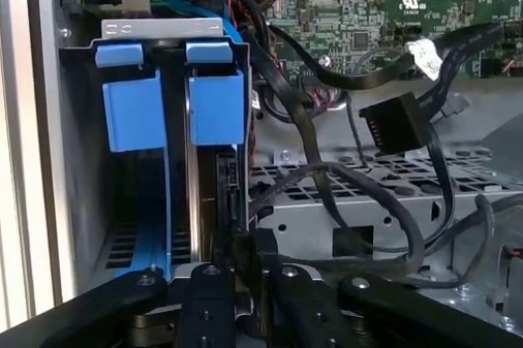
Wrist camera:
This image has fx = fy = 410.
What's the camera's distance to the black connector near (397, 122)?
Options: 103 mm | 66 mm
103 mm

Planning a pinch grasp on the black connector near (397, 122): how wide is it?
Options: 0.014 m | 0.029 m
0.014 m

